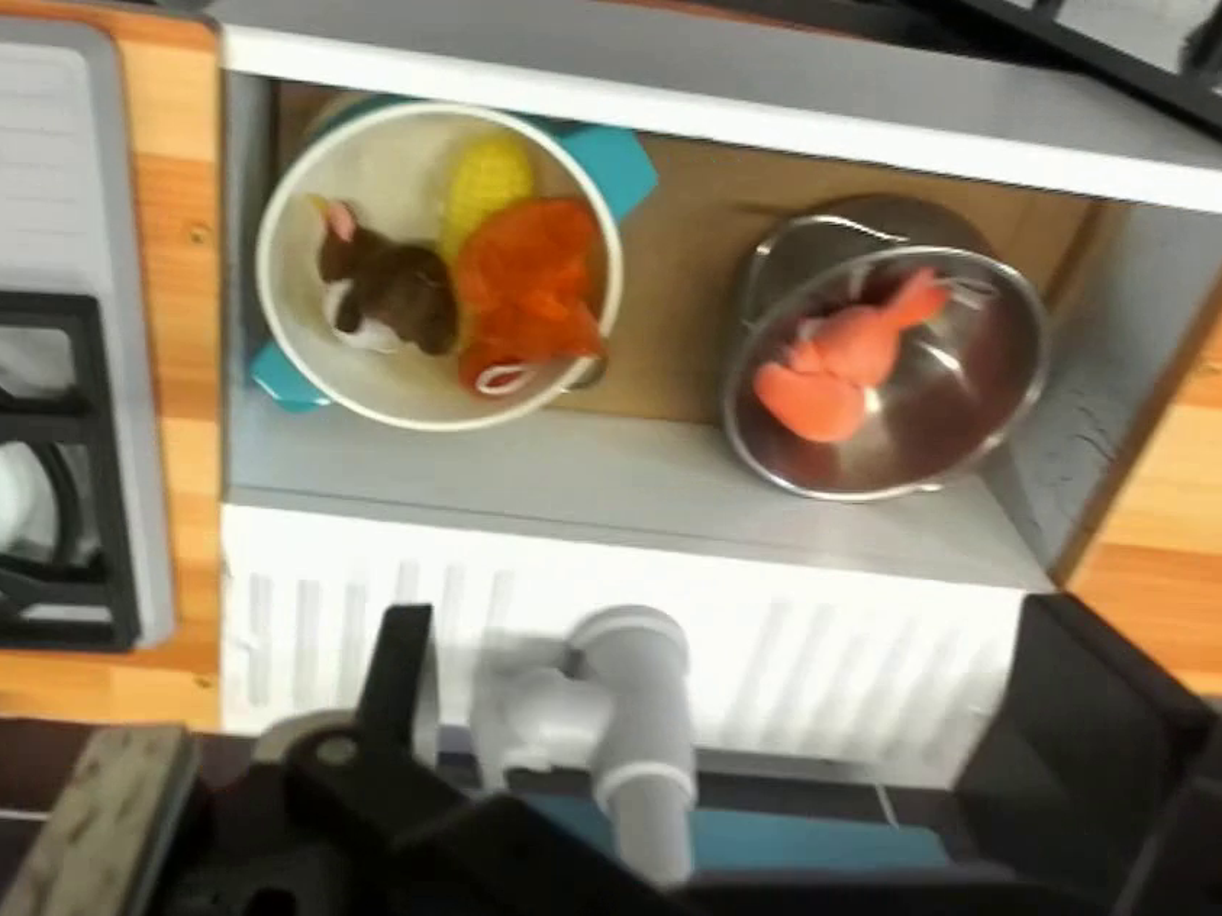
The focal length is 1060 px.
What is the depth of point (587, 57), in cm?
33.1
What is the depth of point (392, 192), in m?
0.394
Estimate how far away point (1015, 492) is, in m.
0.455
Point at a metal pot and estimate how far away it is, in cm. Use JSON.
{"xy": [844, 251], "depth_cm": 37.6}
